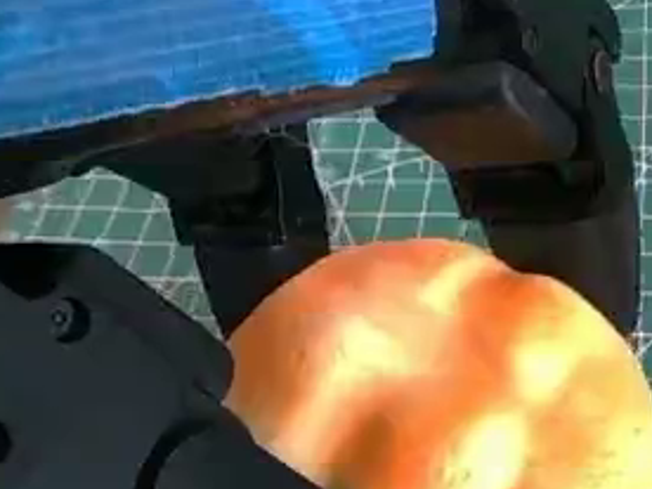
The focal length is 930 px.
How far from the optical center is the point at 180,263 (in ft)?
0.712

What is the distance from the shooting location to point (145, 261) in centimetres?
22.0

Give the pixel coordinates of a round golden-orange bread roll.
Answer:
(457,483)

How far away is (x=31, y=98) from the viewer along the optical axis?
0.206ft

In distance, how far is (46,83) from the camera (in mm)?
63

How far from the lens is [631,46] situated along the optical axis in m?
0.221

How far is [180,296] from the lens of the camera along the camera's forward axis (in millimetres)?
211

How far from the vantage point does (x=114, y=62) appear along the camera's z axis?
6.6 cm
